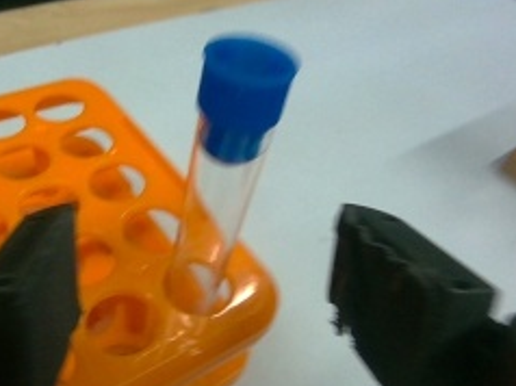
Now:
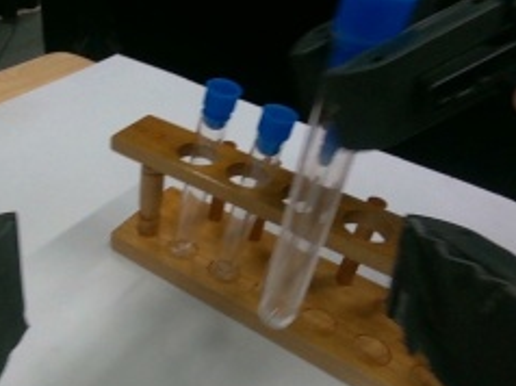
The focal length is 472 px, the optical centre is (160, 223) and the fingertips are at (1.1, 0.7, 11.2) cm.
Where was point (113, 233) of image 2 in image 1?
[511, 154]
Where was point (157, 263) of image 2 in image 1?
out of view
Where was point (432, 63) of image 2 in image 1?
out of view
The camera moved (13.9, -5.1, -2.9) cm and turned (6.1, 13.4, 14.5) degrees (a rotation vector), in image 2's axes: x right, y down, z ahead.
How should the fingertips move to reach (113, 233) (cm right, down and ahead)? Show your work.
Match in image 1: (511, 154)
Lens distortion: small
With the camera's turn undone = (511, 154) rotated by (-6.1, -13.4, -14.5) degrees = (342, 149)
Shift in x = 342 - 113 = 229 px
Pixels from centre = 342 - 160 = 182 px
Depth = (focal length * move right - pixels from centre * move ahead) / shift = (472 * 13.9 - 182 * (-2.9)) / 229 = (6560.8 - (-527.8)) / 229 = 7088.6 / 229 = 31.0 cm
Right of the camera = (x - centre x) * depth / focal length = (113 - 160) * 31.0 / 472 = -3.1 cm
Down from the camera = (y - centre y) * depth / focal length = (233 - 223) * 31.0 / 472 = 0.7 cm
Offset = (right, down, depth) - fingertips = (-3.1, 0.7, 31.0) - (1.1, 0.7, 11.2) = (-4.2, 0.0, 19.8) cm
Between the fingers? no
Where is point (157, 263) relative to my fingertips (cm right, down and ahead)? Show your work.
Match in image 1: out of view, so can't triangulate
Depth by eye ≈ 29.0 cm
Right of the camera = (x - centre x) * depth / focal length = (157 - 160) * 29.0 / 472 = -0.2 cm
Down from the camera = (y - centre y) * depth / focal length = (263 - 223) * 29.0 / 472 = 2.5 cm
Offset = (right, down, depth) - fingertips = (-0.2, 2.5, 29.0) - (1.1, 0.7, 11.2) = (-1.3, 1.8, 17.8) cm
Between the fingers? no
